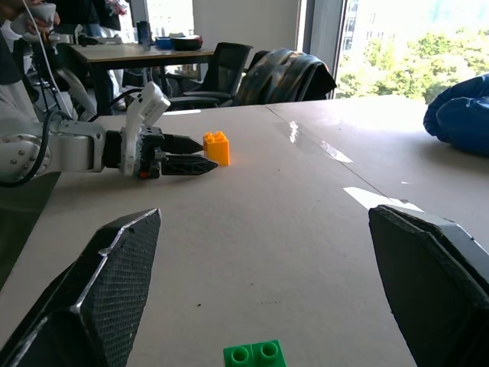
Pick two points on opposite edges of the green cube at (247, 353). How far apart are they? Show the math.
Actual span ≈ 3.1 cm
Edges: (223, 353), (283, 353)
Span in the image = 283 - 223 = 60 px
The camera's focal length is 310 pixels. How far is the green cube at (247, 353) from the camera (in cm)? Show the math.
Depth = focal length · actual span / span in the image = 310 · 3.1 / 60 = 16.0 cm
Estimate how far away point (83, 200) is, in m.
0.357
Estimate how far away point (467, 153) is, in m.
0.512
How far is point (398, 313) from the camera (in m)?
0.081
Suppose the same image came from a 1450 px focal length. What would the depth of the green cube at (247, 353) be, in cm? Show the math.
Depth = focal length · actual span / span in the image = 1450 · 3.1 / 60 = 74.9 cm
